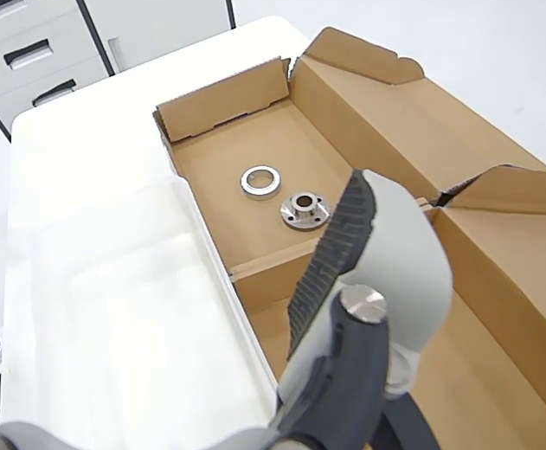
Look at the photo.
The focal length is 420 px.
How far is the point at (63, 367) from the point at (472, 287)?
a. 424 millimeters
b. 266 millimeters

a

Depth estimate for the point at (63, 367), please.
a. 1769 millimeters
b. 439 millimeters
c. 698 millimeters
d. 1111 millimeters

b

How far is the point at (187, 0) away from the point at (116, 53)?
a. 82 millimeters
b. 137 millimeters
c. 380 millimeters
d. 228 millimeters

d

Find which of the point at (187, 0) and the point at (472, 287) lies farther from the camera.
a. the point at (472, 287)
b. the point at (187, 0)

b

